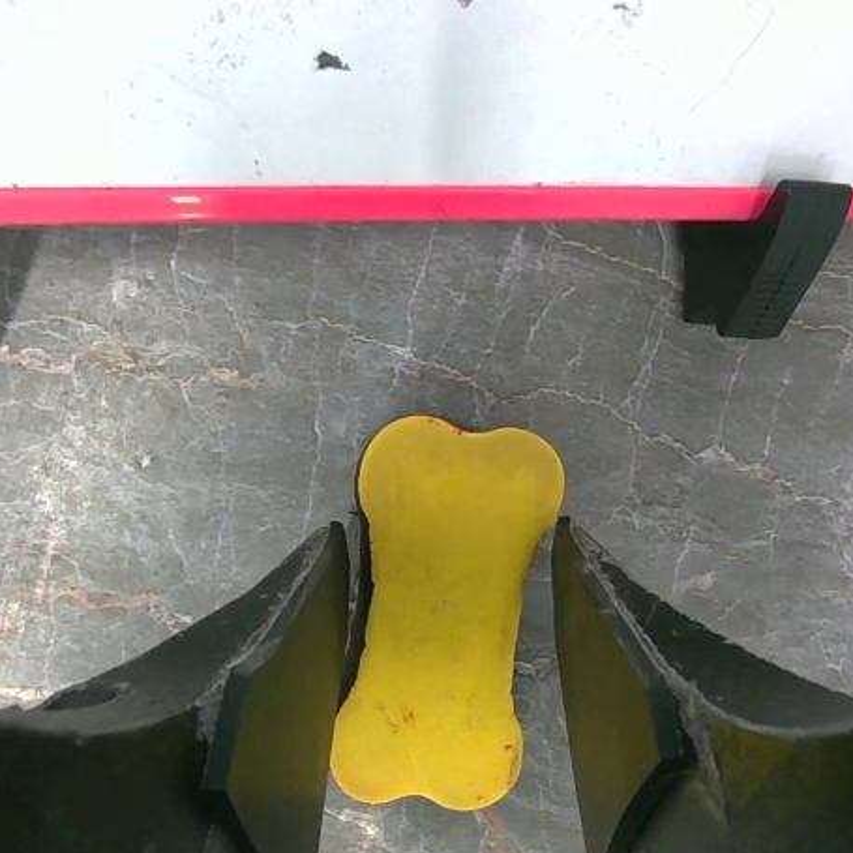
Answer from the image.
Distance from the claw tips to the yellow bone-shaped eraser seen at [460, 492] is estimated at 1 cm.
